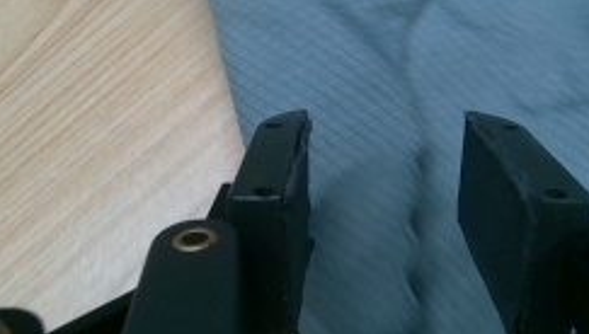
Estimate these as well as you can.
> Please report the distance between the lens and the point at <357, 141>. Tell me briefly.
Depth: 0.112 m.
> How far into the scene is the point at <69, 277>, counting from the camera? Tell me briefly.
Maybe 0.140 m.
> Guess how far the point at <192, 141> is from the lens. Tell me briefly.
About 0.145 m from the camera.
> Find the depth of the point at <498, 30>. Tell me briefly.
0.135 m or so.
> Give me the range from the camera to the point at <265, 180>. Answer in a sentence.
I'd estimate 0.079 m.
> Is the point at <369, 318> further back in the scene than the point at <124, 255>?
Nope.
